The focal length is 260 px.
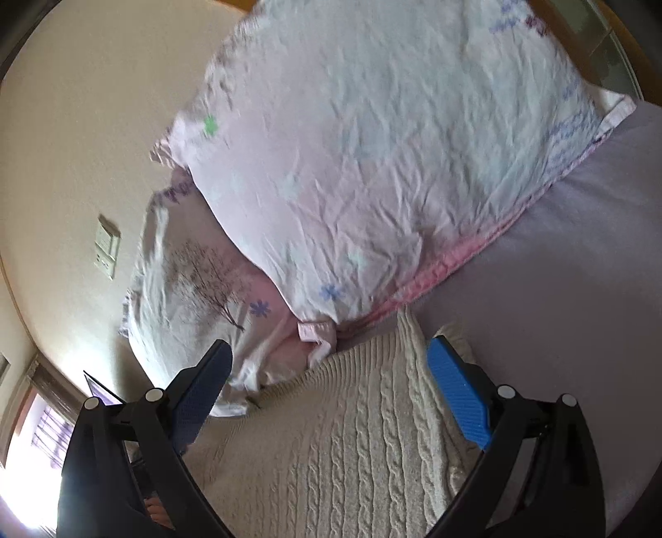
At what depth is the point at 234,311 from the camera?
0.266 m

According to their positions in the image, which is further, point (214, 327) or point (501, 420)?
point (214, 327)

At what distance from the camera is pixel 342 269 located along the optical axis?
0.201m

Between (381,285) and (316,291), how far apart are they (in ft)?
0.184

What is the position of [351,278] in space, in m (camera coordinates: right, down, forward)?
(0.016, 0.009, 0.208)

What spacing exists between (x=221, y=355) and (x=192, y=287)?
20.9 cm

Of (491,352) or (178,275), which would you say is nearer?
(491,352)

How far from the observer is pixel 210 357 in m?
0.088

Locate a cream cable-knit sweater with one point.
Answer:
(344,439)

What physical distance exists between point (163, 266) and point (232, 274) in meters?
0.101

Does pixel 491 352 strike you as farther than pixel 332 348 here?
No

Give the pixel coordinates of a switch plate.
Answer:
[107, 248]

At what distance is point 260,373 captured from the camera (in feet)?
0.902

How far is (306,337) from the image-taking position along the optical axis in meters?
0.268

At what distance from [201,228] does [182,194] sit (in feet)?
0.208

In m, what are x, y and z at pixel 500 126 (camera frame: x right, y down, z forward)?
(0.100, -0.084, 0.109)

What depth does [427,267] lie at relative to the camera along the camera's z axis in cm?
20.3

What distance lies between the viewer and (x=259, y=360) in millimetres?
267

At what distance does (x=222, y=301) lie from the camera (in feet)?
0.873

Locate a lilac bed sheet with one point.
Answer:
(559,298)
